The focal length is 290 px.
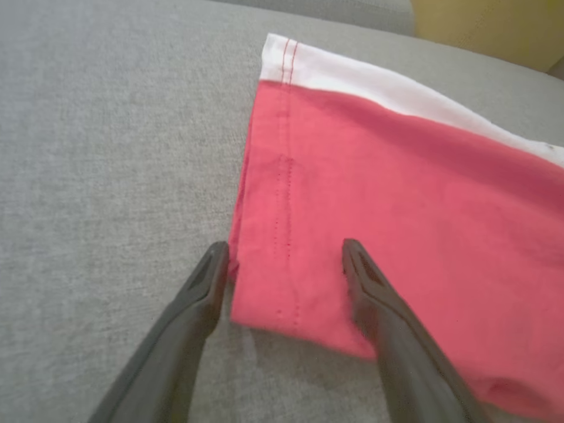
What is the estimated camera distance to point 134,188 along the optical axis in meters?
0.11

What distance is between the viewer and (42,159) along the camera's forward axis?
110 mm

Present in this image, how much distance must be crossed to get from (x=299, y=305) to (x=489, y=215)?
116 millimetres

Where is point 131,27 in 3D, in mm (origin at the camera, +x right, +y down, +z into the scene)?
(-90, -110, 173)

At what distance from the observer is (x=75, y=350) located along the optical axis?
8.2cm

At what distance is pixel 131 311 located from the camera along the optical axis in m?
0.09

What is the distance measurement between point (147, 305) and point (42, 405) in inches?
1.47

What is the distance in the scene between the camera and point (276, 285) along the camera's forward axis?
0.329 feet

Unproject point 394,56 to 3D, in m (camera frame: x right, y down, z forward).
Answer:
(0.098, -0.135, 0.251)

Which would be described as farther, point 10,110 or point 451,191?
point 451,191

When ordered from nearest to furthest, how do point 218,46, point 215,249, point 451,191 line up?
point 215,249 → point 451,191 → point 218,46

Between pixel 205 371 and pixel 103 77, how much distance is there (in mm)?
143

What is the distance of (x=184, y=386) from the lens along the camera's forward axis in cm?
6.3

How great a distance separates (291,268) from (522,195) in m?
0.14

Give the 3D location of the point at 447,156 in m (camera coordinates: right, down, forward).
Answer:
(0.091, -0.030, 0.157)

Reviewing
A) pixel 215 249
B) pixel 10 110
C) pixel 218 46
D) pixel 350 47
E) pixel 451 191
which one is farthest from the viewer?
pixel 350 47

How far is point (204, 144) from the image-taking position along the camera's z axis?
0.440ft

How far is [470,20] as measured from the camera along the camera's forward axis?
46.7 cm

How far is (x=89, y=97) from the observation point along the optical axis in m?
0.13

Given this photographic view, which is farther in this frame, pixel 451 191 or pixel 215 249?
pixel 451 191

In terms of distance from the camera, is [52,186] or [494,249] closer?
[52,186]

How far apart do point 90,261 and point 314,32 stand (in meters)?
0.23

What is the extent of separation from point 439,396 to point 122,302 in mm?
92
